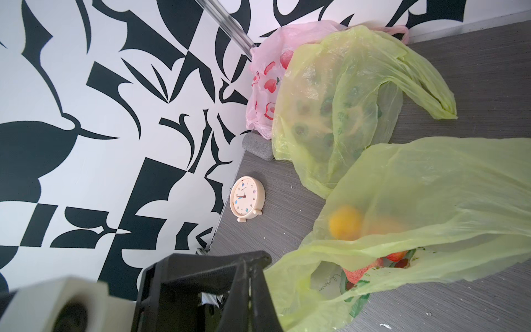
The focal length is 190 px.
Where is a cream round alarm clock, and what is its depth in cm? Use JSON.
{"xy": [247, 192], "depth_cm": 58.2}
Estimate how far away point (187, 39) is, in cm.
55.4
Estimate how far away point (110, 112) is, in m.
0.468
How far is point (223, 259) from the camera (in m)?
0.111
